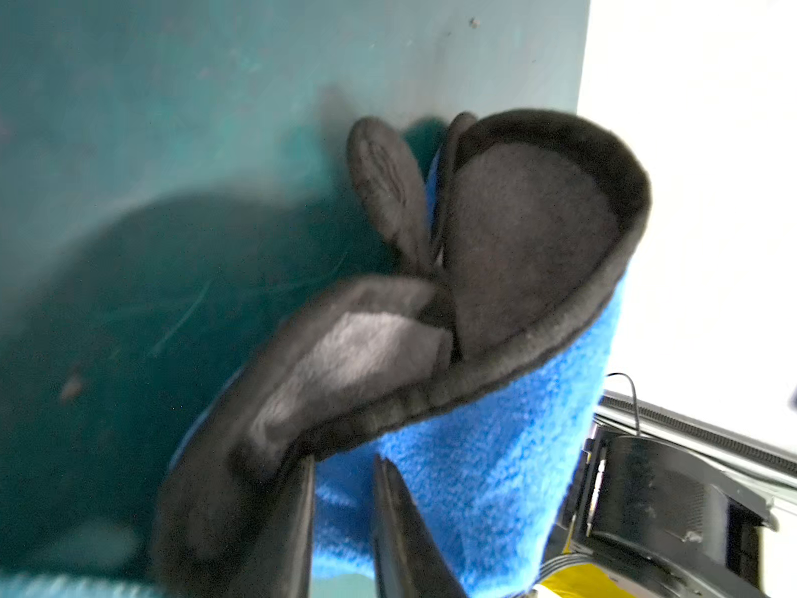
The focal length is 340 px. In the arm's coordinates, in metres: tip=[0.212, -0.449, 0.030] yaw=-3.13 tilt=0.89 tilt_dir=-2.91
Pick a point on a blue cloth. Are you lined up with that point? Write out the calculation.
Blue cloth: pixel (487, 462)
Spot straight below the gripper: (349, 482)
Offset right in the image ≈ 0.028 m
Offset up in the image ≈ 0.004 m
Image right, in the arm's axes = (cos(yaw), sin(yaw)) = (cos(-3.13), sin(-3.13)) = (-1.000, -0.012)
Image up, in the arm's axes = (-sin(yaw), cos(yaw)) = (0.012, -1.000)
Move = offset right * image right + offset up * image up = 0.028 * (-1.000, -0.012) + 0.004 * (0.012, -1.000) = (-0.028, -0.004) m
Target = tip + move = (0.212, -0.449) + (-0.028, -0.004) = (0.184, -0.453) m
Distance to move = sqrt((-0.028)^2 + (-0.004)^2) = 0.028 m
Lined up (within 0.02 m)? 0.028 >= 0.02, so no
